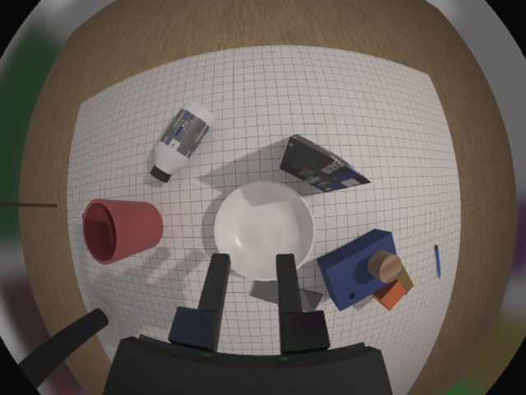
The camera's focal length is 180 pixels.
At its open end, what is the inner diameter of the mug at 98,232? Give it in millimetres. 70 mm.
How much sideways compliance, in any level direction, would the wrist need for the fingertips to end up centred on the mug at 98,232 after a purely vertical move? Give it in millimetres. 187 mm.
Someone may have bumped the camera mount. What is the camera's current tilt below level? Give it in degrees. 87°.
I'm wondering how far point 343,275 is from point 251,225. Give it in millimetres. 139 mm.
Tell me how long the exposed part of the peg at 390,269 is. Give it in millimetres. 29 mm.
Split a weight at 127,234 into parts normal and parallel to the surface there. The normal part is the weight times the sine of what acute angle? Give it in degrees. 1°.
